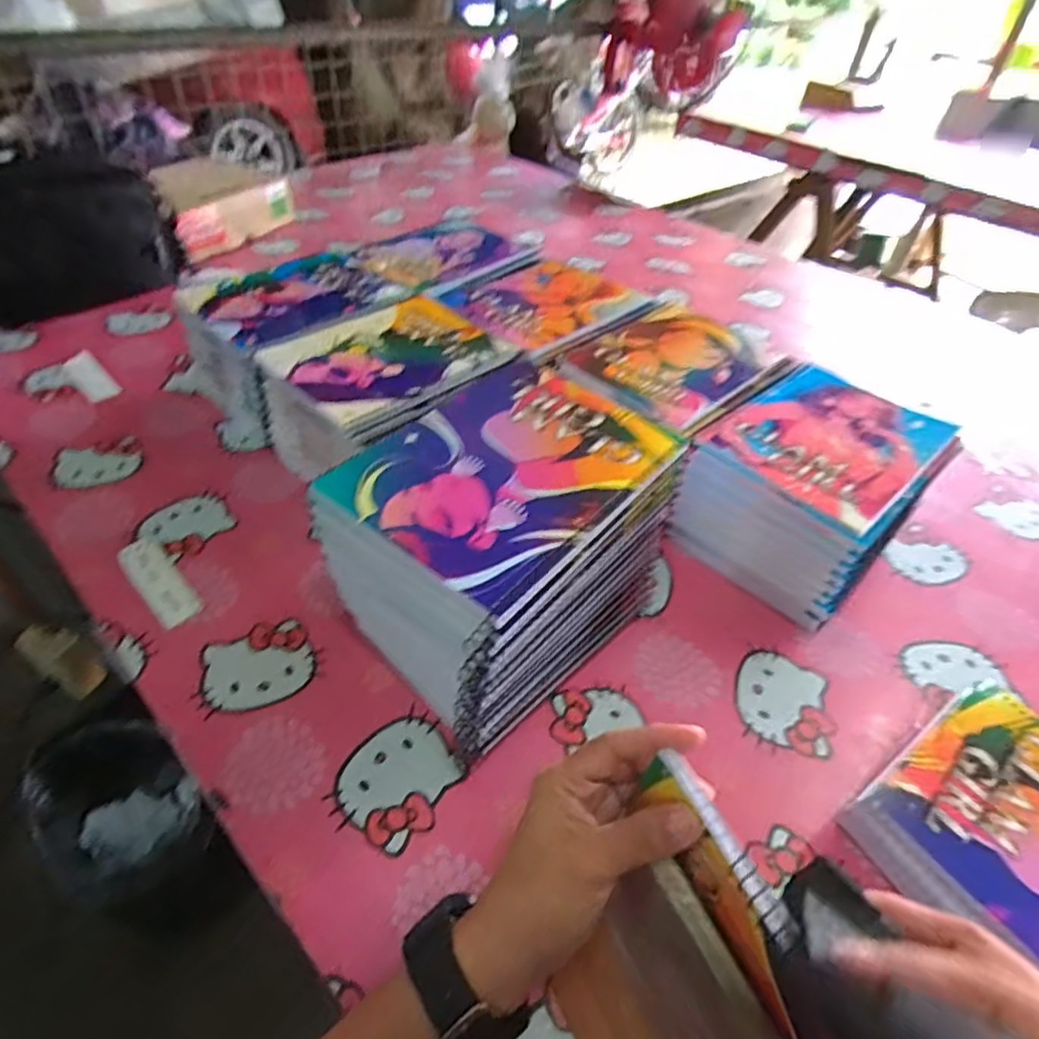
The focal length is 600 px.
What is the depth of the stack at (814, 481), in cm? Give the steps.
Opposite edges: (868, 392), (725, 578)
Actual size ≈ 21.8 cm
Size in pixels = √((868 − 725)² + (578 − 392)²) = 235 px
Depth = focal length × actual size ÷ size in pixels = 600 × 21.8 ÷ 235 = 55.7 cm
